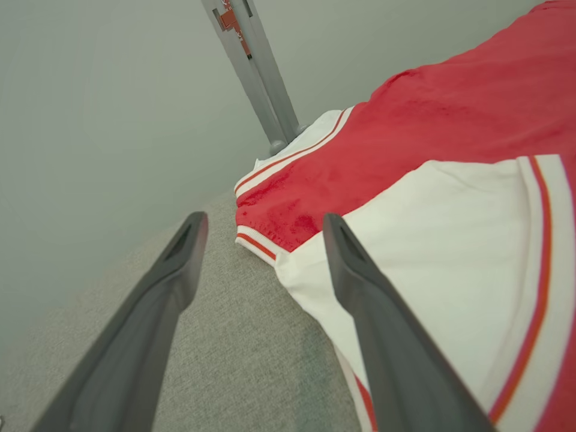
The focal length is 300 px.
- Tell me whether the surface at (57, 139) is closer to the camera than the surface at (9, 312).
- Yep.
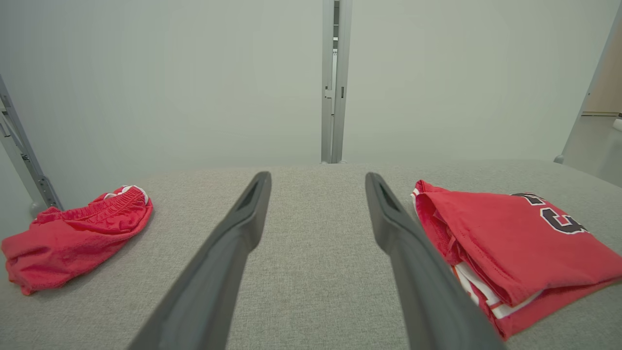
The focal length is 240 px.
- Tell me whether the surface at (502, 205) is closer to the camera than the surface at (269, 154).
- Yep.
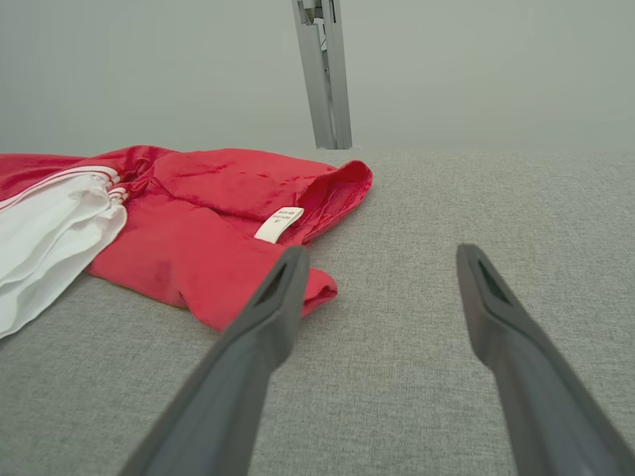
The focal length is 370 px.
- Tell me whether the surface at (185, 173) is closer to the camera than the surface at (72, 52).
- Yep.
